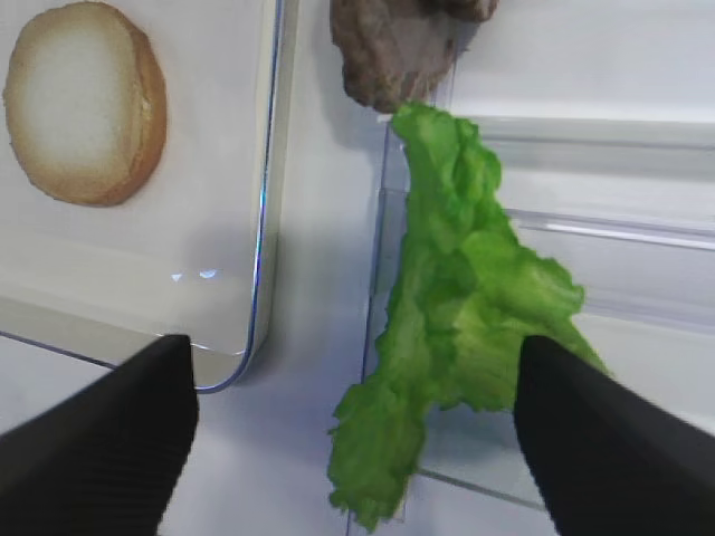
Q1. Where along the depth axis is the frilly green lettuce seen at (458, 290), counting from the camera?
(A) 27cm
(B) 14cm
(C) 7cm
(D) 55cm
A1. B

